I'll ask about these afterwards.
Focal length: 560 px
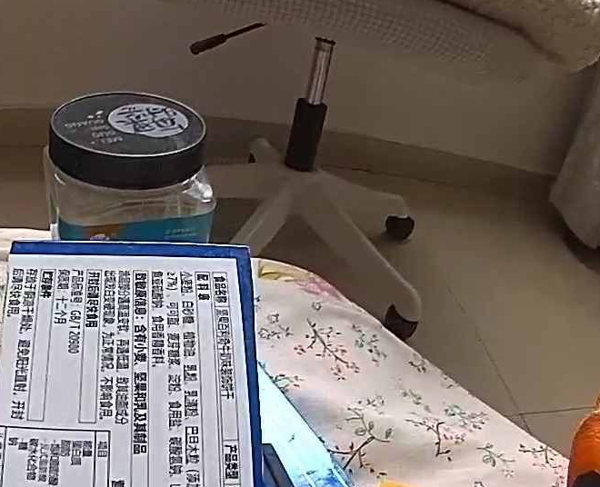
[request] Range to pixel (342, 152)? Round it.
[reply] about 137 cm
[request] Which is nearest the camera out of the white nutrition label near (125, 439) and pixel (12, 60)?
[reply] the white nutrition label near (125, 439)
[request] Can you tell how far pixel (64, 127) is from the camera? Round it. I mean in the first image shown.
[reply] about 29 cm
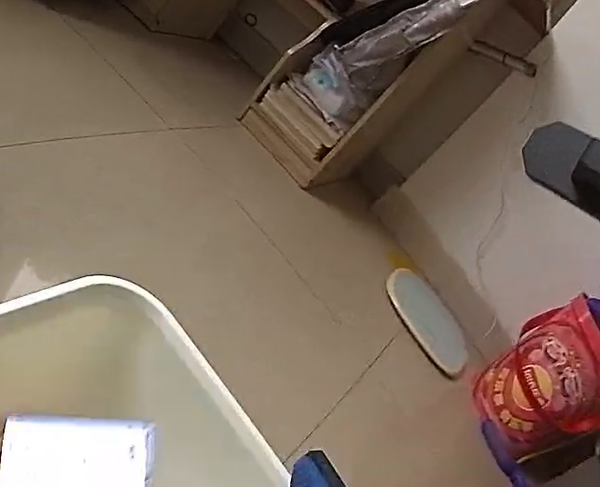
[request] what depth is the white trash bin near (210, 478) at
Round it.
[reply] about 33 cm
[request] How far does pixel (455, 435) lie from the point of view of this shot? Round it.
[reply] about 110 cm
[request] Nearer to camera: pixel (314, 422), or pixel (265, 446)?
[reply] pixel (265, 446)
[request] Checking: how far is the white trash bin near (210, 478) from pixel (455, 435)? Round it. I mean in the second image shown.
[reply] about 89 cm
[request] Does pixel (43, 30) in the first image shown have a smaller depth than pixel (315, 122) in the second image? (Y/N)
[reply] Y
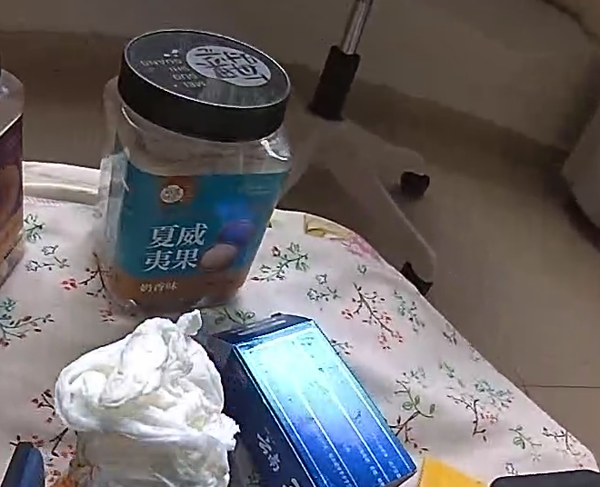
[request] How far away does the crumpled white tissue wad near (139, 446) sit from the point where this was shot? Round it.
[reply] about 9 cm
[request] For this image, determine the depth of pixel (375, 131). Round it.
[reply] about 132 cm
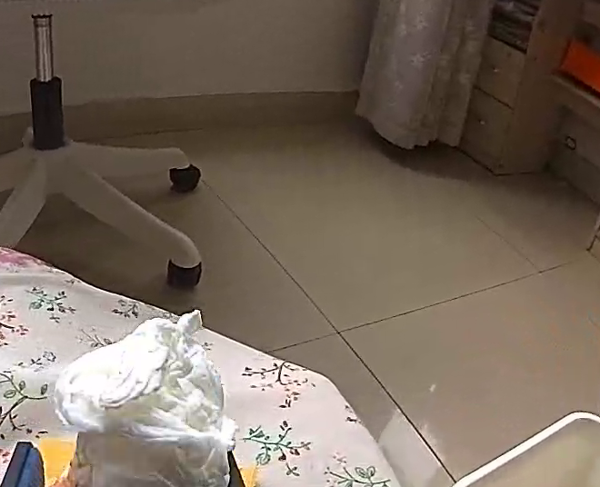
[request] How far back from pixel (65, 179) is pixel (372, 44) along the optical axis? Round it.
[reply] about 60 cm
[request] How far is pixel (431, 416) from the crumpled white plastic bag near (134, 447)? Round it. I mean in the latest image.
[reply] about 73 cm
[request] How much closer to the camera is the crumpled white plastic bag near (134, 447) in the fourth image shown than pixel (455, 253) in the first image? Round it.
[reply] 110 cm
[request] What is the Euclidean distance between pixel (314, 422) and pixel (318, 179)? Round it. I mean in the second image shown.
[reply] about 68 cm
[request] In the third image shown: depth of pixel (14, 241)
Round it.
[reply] about 32 cm
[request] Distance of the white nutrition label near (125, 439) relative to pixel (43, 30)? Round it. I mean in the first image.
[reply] about 113 cm
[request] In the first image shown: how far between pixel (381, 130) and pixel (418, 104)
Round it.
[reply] about 12 cm
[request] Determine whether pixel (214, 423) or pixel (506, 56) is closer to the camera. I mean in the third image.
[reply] pixel (214, 423)
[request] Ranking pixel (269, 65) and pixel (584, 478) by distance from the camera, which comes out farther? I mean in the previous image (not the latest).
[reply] pixel (269, 65)
